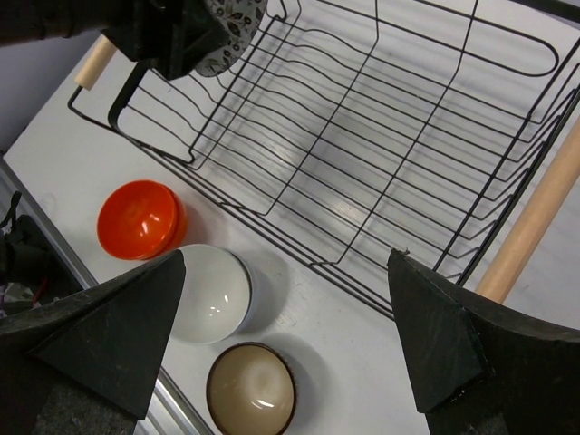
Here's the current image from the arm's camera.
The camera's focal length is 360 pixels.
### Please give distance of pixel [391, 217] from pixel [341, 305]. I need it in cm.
Around 13.0 cm.

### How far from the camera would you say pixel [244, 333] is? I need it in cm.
About 48.4 cm from the camera.

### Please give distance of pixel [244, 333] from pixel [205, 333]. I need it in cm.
My estimate is 6.8 cm.

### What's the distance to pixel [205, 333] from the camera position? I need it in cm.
I'd say 43.2 cm.

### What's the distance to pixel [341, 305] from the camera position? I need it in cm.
45.5 cm or so.

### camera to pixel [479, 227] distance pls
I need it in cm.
Its depth is about 42.1 cm.

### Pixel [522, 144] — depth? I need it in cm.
That's 42.3 cm.

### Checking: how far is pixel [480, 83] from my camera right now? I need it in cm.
45.3 cm from the camera.

